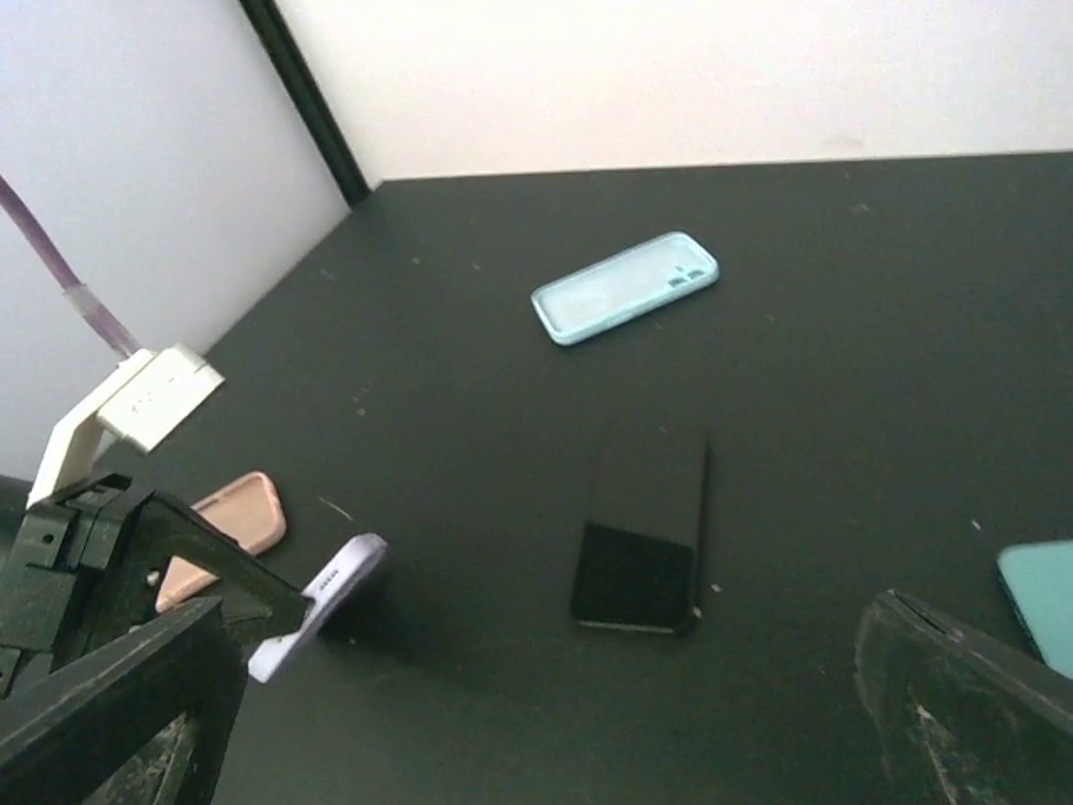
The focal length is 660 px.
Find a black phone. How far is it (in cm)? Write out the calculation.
Pixel: (634, 582)
Edges: (585, 520), (700, 535)
Apparent size = √((700 − 585)² + (535 − 520)²) = 116 px
Real size ≈ 7.1 cm
Distance from the camera = focal length × real size ÷ apparent size = 660 × 7.1 ÷ 116 = 40.4 cm
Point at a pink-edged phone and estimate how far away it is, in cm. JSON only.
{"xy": [243, 510], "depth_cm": 51.5}
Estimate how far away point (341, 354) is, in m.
0.64
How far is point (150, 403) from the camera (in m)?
0.24
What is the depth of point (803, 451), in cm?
40.6
